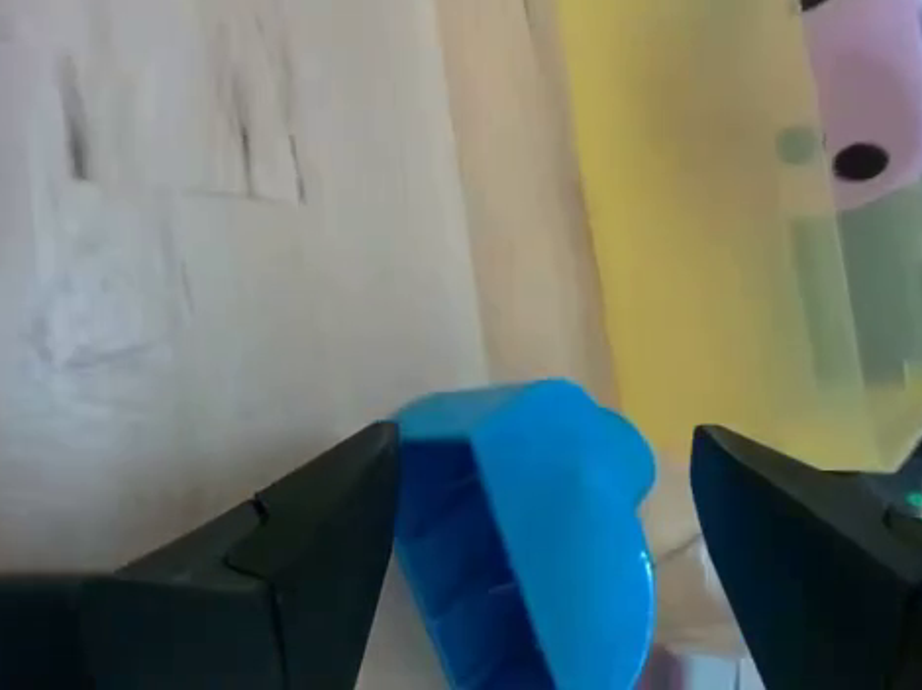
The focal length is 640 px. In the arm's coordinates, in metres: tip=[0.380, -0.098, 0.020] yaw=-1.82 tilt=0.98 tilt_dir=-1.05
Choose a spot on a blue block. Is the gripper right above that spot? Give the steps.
Blue block: at (528, 514)
Going straight down, the gripper lands at: (528, 450)
Error right in the picture ≈ 0.000 m
Error up in the picture ≈ -0.010 m
Picture right, in the arm's axes = (cos(yaw), sin(yaw)) = (cos(-1.82), sin(-1.82)) = (-0.247, -0.969)
Picture up, in the arm's axes = (-sin(yaw), cos(yaw)) = (0.969, -0.247)
Move = error right × picture right + error up × picture up = 0.000 × (-0.247, -0.969) + (-0.010) × (0.969, -0.247) = (-0.010, 0.002) m
New position = tip + move = (0.380, -0.098) + (-0.010, 0.002) = (0.370, -0.096) m
Distance to move = √((-0.010)² + 0.002²) = 0.010 m
Lined up (within 0.02 m)? 0.010 < 0.02, so yes
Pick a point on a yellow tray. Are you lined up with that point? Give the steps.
Yellow tray: at (744, 242)
Going straight down, the gripper lands at: (528, 450)
Error right in the picture ≈ 0.062 m
Error up in the picture ≈ 0.055 m
Picture right, in the arm's axes = (cos(yaw), sin(yaw)) = (cos(-1.82), sin(-1.82)) = (-0.247, -0.969)
Picture up, in the arm's axes = (-sin(yaw), cos(yaw)) = (0.969, -0.247)
Move = error right × picture right + error up × picture up = 0.062 × (-0.247, -0.969) + 0.055 × (0.969, -0.247) = (0.038, -0.074) m
New position = tip + move = (0.380, -0.098) + (0.038, -0.074) = (0.418, -0.172) m
Distance to move = √(0.038² + (-0.074)²) = 0.083 m
Lined up (within 0.02 m)? 0.083 ≥ 0.02, so no
